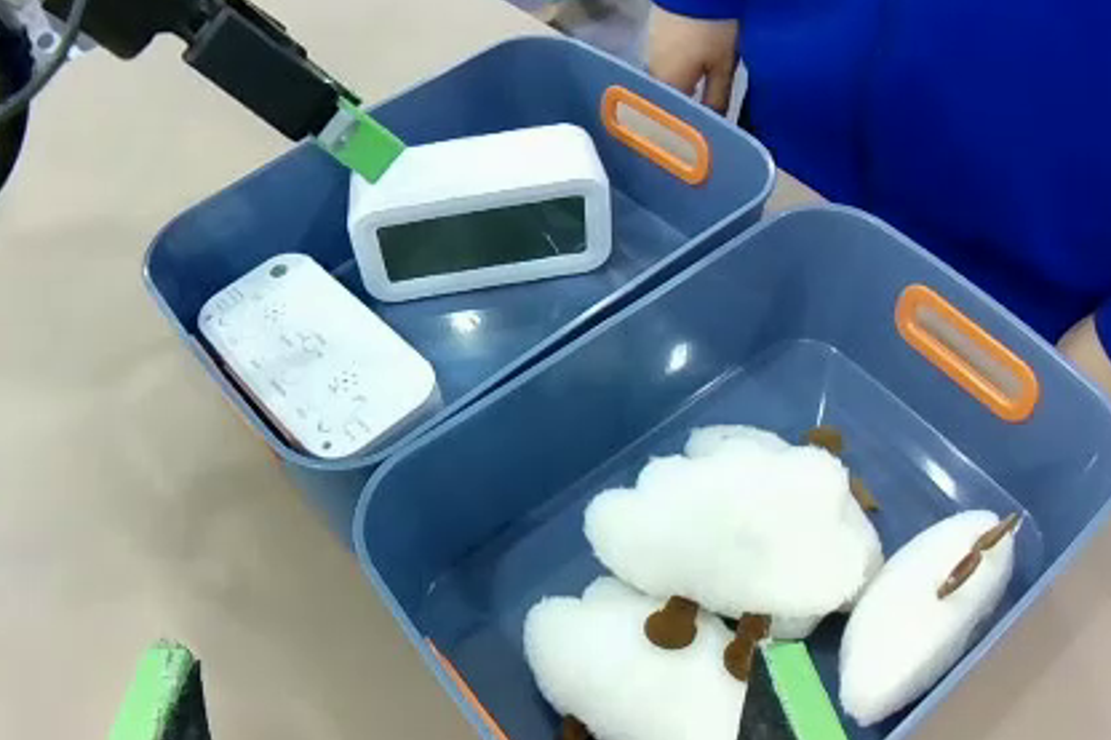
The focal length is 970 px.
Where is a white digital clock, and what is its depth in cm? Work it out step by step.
Pixel: (498, 209)
Edge pixels: (352, 231), (608, 192)
Size in pixels = sqrt((608 - 352)^2 + (231 - 192)^2) = 259 px
Physical size ≈ 13.1 cm
Depth = focal length * physical size / size in pixels = 970 * 13.1 / 259 = 49.1 cm
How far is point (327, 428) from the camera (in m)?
0.423
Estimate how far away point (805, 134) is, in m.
0.604
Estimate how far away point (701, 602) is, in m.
0.345
